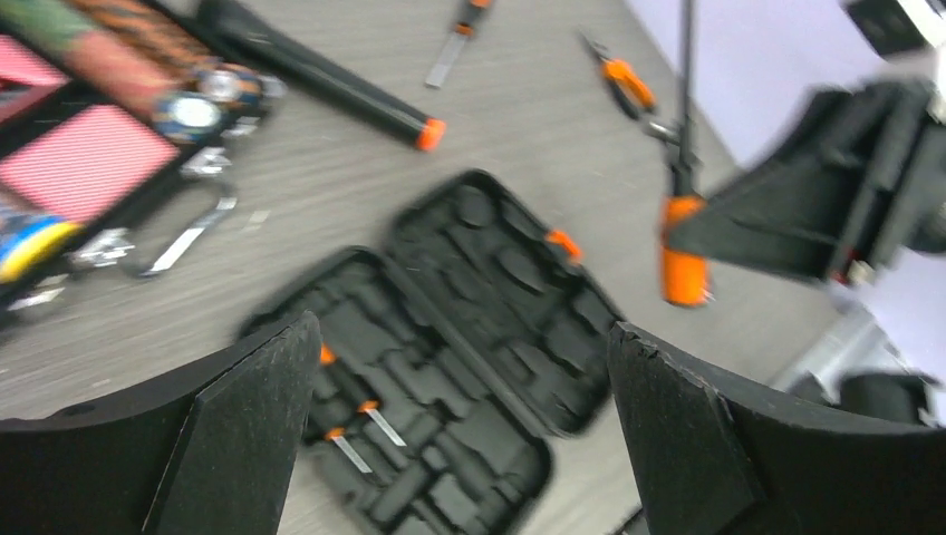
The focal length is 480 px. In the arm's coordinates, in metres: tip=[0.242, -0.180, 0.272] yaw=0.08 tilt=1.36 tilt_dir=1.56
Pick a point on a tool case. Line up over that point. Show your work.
Tool case: pixel (467, 314)
Where the gripper would land: (340, 432)
Offset right in the image: about 0.099 m
Offset up in the image: about 0.105 m
Image right, in the arm's axes = (cos(yaw), sin(yaw)) = (cos(0.08), sin(0.08)) = (0.997, 0.080)
Image up, in the arm's axes = (-sin(yaw), cos(yaw)) = (-0.080, 0.997)
Move = offset right * image right + offset up * image up = 0.099 * (0.997, 0.080) + 0.105 * (-0.080, 0.997) = (0.090, 0.113) m
Target = tip + move = (0.242, -0.180) + (0.090, 0.113) = (0.332, -0.067) m
Length of the move = sqrt(0.090^2 + 0.113^2) = 0.144 m
Lined up already (within 0.02 m)? 0.144 >= 0.02, so no
